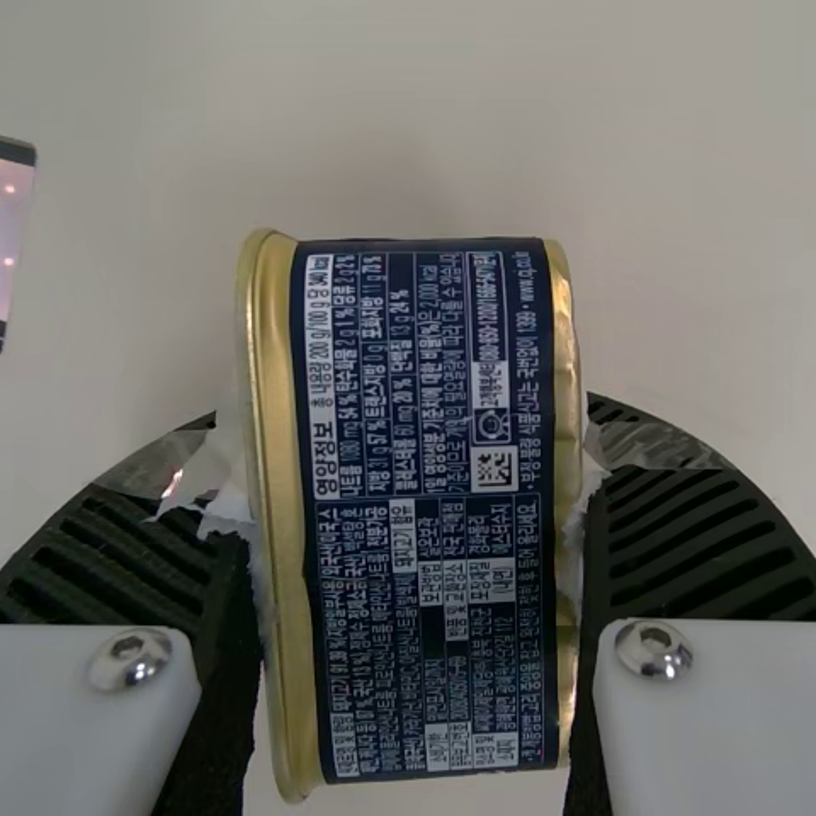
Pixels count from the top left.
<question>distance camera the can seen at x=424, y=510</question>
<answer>Roughly 9.8cm.</answer>
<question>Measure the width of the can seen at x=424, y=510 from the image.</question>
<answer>Roughly 4.5cm.</answer>
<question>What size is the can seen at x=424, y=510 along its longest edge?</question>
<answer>Roughly 8.3cm.</answer>
